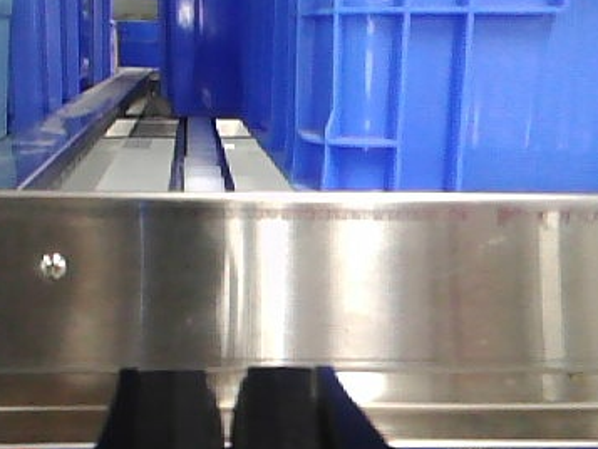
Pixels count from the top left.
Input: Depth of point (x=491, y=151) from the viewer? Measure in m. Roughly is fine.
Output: 0.36m.
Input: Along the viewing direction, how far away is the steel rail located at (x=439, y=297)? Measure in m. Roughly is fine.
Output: Looks like 0.30m.
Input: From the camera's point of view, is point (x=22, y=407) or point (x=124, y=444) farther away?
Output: The more distant is point (x=22, y=407).
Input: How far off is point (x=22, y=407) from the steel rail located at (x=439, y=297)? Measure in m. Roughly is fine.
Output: They're about 0.16m apart.
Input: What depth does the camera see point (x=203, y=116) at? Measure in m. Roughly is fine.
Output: I'd estimate 0.81m.
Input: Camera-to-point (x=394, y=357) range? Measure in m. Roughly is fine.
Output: Roughly 0.30m.
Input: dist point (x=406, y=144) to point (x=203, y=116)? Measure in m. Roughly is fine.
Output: Just about 0.48m.
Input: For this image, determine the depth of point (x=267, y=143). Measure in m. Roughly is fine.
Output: 0.52m from the camera.
